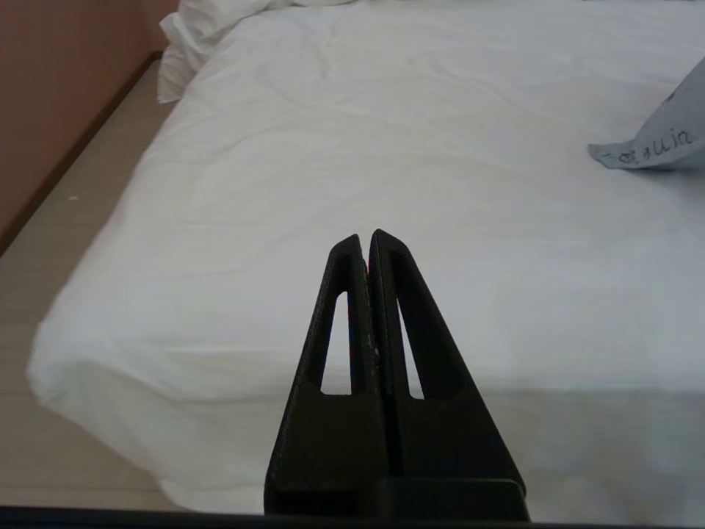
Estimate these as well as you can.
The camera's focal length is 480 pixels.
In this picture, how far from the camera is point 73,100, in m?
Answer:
That's 1.689 metres.
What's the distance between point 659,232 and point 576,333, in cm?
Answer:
It's about 18.4 centimetres.
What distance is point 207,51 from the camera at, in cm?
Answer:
Approximately 110.4 centimetres.
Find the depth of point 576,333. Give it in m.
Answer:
Estimated at 0.434 metres.
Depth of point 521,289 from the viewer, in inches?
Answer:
18.1 inches.
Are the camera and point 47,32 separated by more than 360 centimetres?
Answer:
No.
